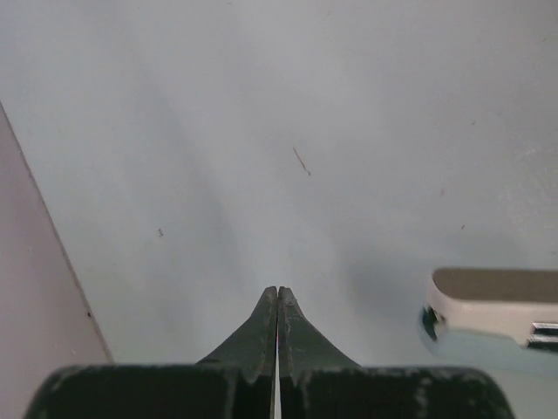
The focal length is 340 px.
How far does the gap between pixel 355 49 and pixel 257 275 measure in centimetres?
18.8

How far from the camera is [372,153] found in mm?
247

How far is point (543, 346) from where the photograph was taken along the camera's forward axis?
0.500ft

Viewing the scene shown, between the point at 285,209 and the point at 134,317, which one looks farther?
the point at 134,317

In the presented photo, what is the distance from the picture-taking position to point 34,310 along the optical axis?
294 millimetres

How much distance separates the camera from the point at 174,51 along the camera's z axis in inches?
11.01

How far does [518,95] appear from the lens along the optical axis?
0.718 feet

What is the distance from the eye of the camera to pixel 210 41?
270 mm

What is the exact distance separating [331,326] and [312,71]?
19.7 cm

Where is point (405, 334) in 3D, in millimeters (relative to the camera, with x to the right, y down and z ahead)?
(92, 90, 255)

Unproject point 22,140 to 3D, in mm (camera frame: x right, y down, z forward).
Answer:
(-264, -75, 338)

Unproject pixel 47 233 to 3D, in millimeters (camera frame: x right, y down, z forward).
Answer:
(-235, 19, 333)

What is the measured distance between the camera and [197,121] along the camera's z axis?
11.08 inches

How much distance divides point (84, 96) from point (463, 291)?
339 millimetres

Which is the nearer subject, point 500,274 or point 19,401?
point 500,274

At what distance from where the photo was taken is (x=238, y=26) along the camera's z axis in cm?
26.3

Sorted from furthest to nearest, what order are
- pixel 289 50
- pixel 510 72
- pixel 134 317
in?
pixel 134 317, pixel 289 50, pixel 510 72

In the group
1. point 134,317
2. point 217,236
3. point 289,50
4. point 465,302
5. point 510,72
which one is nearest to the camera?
point 465,302

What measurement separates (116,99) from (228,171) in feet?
0.413

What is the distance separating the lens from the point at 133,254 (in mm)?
313

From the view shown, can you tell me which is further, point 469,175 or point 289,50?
point 289,50

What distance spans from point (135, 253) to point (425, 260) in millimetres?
249

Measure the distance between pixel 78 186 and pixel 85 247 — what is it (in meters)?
0.060
